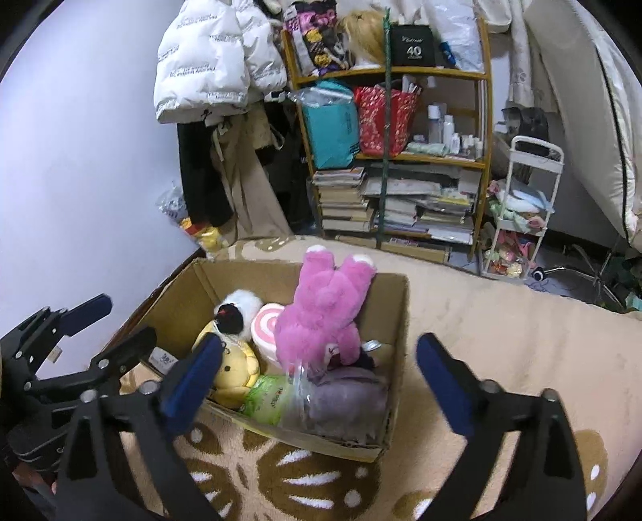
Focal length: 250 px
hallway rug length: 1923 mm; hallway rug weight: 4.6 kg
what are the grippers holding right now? they aren't holding anything, both are open and empty.
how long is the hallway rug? the hallway rug is 1923 mm long.
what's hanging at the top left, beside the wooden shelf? it's a white puffer jacket.
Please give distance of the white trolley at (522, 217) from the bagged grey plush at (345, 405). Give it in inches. 31.0in.
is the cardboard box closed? no, its top is open.
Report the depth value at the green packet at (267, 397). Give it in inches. 7.5in.
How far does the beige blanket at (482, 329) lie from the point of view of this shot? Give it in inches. 10.2in.
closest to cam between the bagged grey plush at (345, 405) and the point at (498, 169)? The bagged grey plush at (345, 405).
